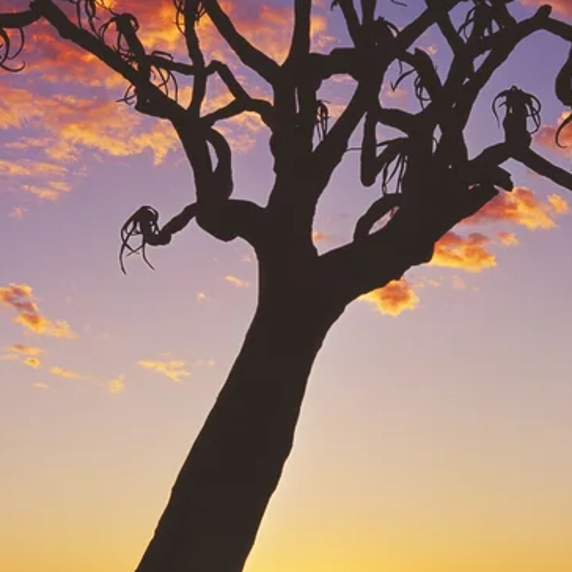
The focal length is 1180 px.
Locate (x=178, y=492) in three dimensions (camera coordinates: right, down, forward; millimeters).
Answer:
(-912, 1753, 10209)

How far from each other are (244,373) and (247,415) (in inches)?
16.7

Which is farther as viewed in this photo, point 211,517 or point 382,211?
point 382,211

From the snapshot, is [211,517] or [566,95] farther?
[566,95]

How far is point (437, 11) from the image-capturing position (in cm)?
1172

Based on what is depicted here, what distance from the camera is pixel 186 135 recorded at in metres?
11.1

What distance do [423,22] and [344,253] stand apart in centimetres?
252

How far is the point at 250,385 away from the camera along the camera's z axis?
1044cm

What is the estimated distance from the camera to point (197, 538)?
389 inches

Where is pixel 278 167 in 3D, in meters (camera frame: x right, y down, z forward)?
(-0.07, -1.14, 11.35)

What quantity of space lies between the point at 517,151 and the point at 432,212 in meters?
1.19

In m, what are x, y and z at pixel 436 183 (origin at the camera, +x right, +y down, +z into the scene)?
(1.43, -0.98, 11.21)

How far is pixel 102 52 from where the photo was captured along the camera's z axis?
443 inches

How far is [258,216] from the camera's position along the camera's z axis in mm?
11050

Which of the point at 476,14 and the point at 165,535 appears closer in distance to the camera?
the point at 165,535

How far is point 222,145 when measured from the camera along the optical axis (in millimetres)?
11350

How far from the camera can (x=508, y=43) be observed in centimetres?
1165

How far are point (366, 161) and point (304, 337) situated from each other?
2.49 meters

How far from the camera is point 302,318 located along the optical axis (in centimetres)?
1061

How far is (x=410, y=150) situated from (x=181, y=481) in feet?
12.5

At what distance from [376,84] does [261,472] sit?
383 centimetres
